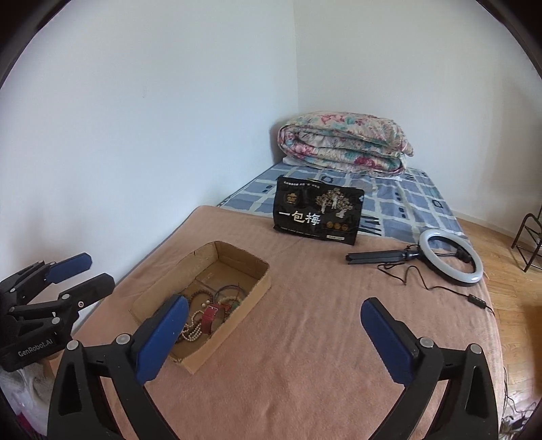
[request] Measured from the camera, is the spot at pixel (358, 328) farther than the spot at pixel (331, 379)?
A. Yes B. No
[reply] A.
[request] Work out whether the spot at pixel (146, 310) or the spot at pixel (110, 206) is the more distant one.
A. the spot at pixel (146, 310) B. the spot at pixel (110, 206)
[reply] B.
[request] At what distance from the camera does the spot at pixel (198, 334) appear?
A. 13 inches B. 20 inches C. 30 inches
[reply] A.
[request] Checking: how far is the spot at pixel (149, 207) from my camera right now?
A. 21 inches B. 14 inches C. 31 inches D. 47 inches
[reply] A.
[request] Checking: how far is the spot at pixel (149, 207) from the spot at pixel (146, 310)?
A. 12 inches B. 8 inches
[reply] A.
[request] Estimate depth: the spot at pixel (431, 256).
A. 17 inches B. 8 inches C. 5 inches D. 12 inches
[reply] A.
